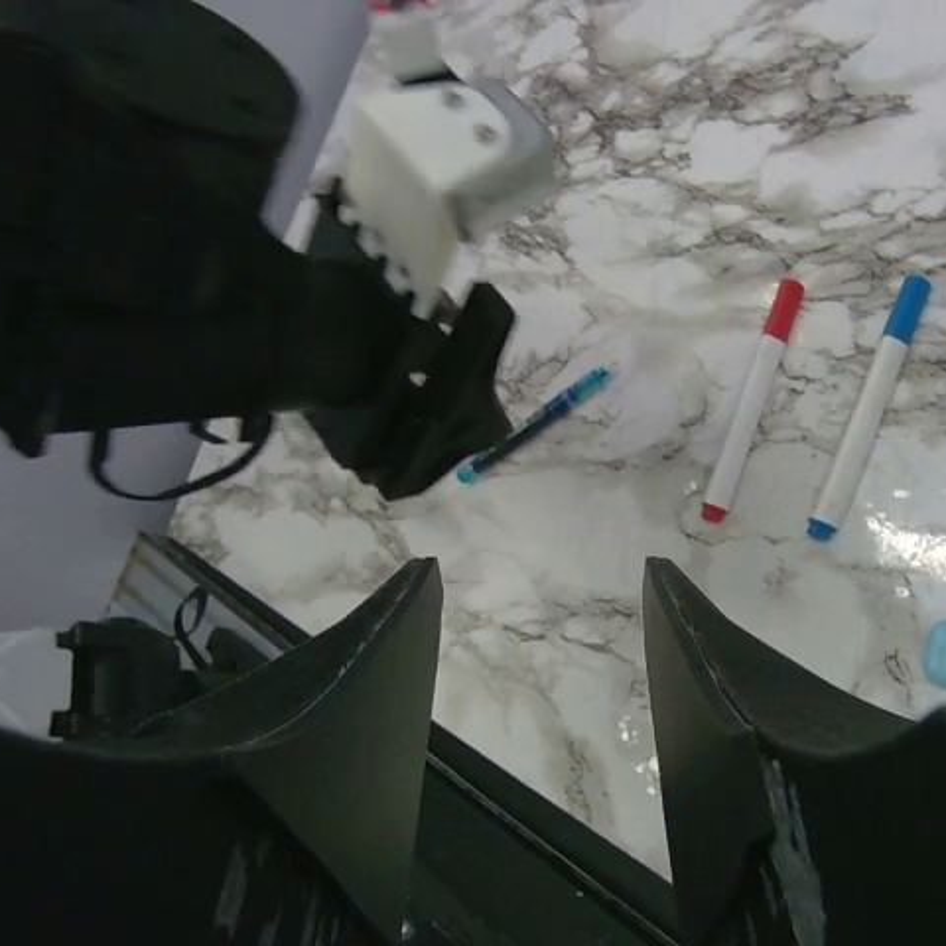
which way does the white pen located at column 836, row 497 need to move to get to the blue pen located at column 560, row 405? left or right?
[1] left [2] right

[1]

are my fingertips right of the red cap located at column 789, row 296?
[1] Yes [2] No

[2]

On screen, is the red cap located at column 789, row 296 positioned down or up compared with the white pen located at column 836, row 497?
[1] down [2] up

[2]

